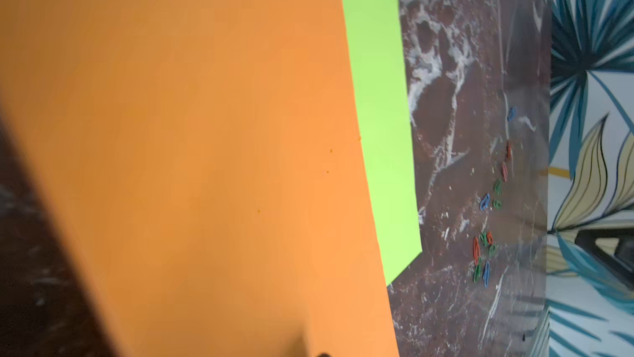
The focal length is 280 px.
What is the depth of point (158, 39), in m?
0.079
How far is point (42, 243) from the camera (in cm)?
7.2
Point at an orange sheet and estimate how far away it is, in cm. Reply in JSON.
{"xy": [167, 71], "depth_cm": 8.1}
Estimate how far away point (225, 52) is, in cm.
9.2
